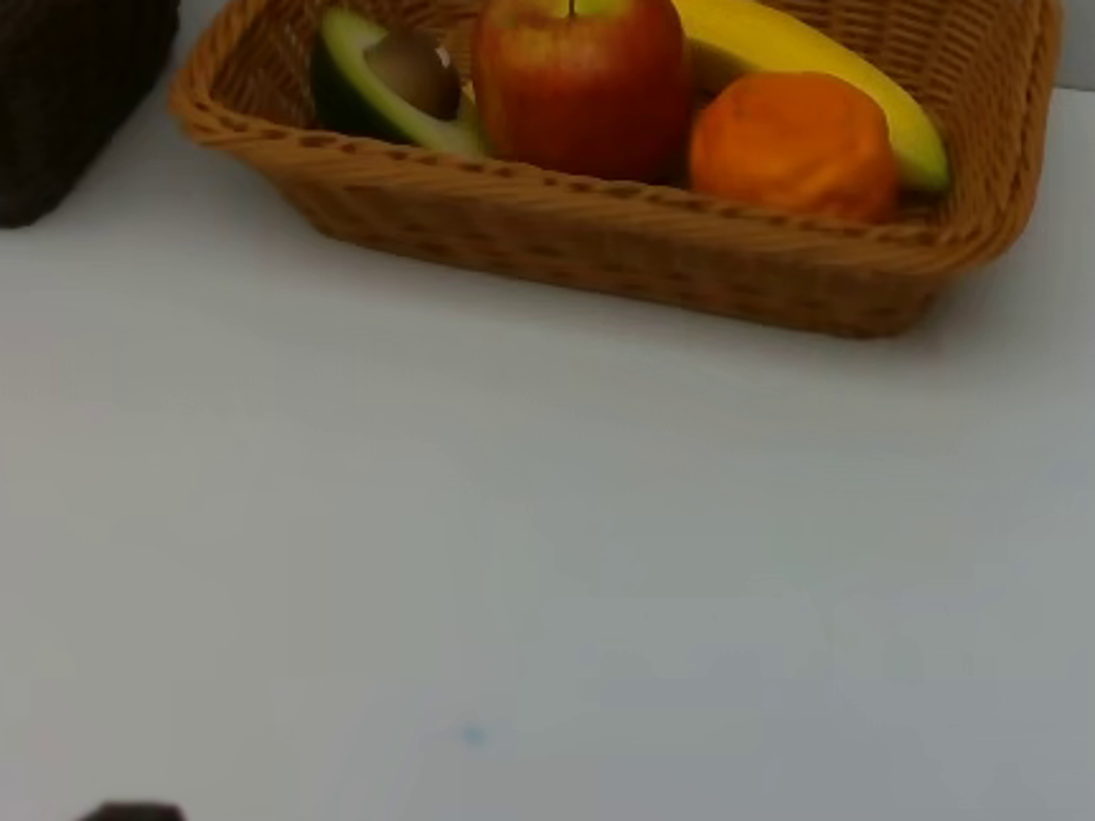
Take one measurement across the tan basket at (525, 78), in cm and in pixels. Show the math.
Real size ≈ 29.3 cm
Edges: (212, 27), (1040, 162)
Size in pixels = √((1040 − 212)² + (162 − 27)²) = 839 px
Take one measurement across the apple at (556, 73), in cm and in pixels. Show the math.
Real size ≈ 7.7 cm
Edges: (473, 73), (689, 73)
Size in pixels = 689 − 473 = 216 px
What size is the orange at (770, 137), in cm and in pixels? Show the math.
Real size ≈ 7.0 cm
Edges: (696, 126), (895, 156)
Size in pixels = √((895 − 696)² + (156 − 126)²) = 201 px
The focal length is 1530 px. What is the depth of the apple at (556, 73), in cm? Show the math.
Distance from the camera = focal length × real size ÷ size in pixels = 1530 × 7.7 ÷ 216 = 54.5 cm
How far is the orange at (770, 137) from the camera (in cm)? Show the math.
Distance from the camera = focal length × real size ÷ size in pixels = 1530 × 7.0 ÷ 201 = 53.3 cm
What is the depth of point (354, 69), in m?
0.548
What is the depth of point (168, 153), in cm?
61.2
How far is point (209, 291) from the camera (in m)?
0.560
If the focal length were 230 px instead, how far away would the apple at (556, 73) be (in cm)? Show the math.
Distance from the camera = focal length × real size ÷ size in pixels = 230 × 7.7 ÷ 216 = 8.2 cm
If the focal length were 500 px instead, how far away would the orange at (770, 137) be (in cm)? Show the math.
Distance from the camera = focal length × real size ÷ size in pixels = 500 × 7.0 ÷ 201 = 17.4 cm
